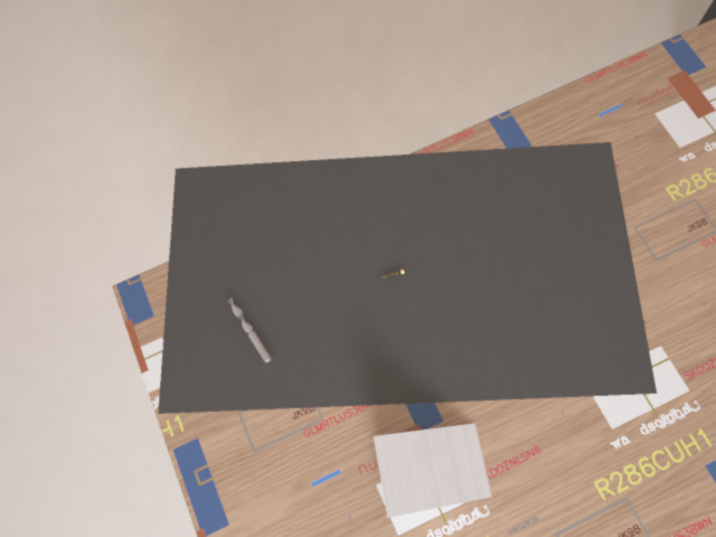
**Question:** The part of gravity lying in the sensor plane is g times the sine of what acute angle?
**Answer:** Approximately 20 deg

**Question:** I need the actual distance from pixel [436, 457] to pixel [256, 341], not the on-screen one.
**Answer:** Approximately 268mm

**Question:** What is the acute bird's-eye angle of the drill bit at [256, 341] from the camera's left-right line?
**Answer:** Approximately 56 deg

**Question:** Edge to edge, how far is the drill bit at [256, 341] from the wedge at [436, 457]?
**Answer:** Approximately 168mm

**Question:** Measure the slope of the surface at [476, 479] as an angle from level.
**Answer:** Approximately 32 deg

